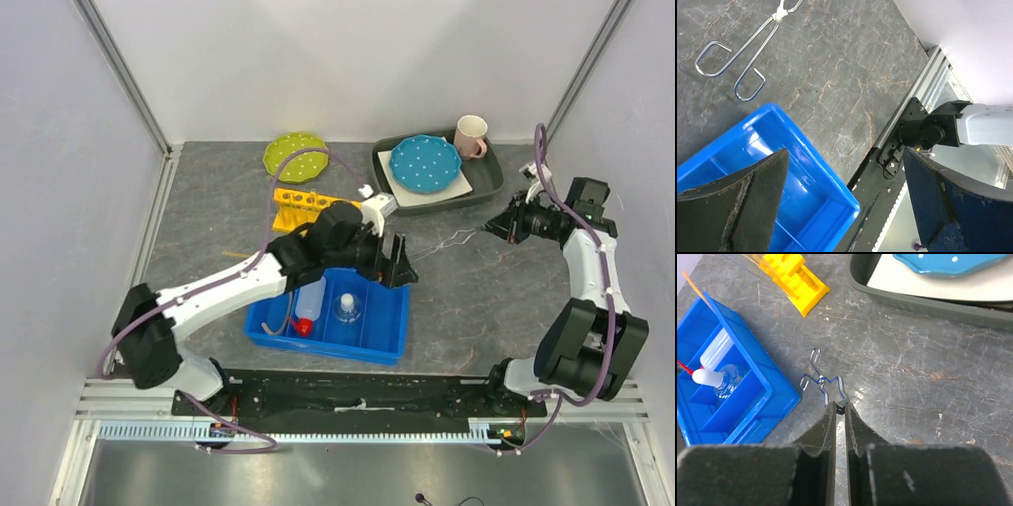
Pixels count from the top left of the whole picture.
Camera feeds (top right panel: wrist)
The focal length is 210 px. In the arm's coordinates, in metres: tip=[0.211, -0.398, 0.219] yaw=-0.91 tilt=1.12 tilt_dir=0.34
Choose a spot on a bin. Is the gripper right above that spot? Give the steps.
Bin: pixel (806, 176)
Where the gripper would land: (775, 155)
Error right in the picture ≈ 0.048 m
Error up in the picture ≈ -0.033 m
Picture right, in the arm's axes = (cos(yaw), sin(yaw)) = (cos(-0.91), sin(-0.91)) = (0.614, -0.790)
Picture up, in the arm's axes = (-sin(yaw), cos(yaw)) = (0.790, 0.614)
Move = error right × picture right + error up × picture up = 0.048 × (0.614, -0.790) + (-0.033) × (0.790, 0.614) = (0.003, -0.058) m
Goal = tip + move = (0.211, -0.398) + (0.003, -0.058) = (0.214, -0.456) m
Length of the move = √(0.003² + (-0.058)²) = 0.058 m
Lined up (within 0.02 m)? 0.058 ≥ 0.02, so no
